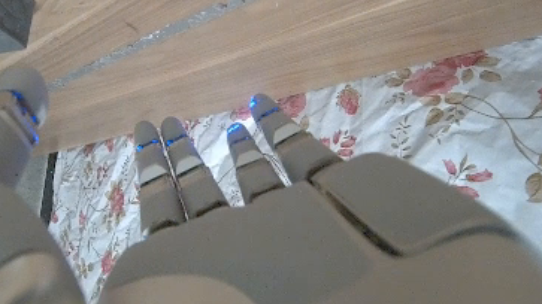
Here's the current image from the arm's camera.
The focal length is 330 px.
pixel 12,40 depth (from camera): 0.273 m
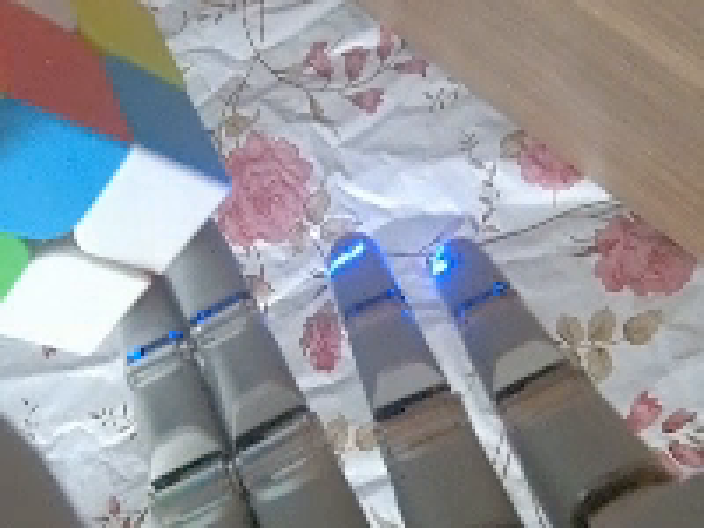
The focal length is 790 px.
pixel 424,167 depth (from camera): 0.567 m
